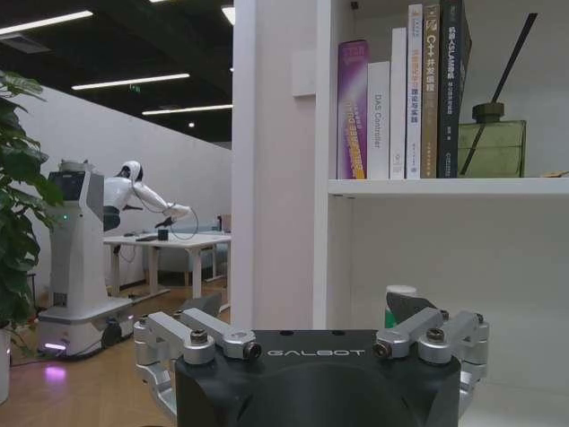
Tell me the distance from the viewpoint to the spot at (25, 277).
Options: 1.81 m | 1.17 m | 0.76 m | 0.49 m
1.81 m
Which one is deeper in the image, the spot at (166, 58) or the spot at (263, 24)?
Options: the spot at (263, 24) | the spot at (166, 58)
the spot at (166, 58)
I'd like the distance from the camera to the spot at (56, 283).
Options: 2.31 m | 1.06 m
2.31 m
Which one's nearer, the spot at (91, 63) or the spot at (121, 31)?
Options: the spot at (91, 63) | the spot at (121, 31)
the spot at (121, 31)
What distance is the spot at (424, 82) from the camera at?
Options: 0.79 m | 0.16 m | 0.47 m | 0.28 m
0.47 m
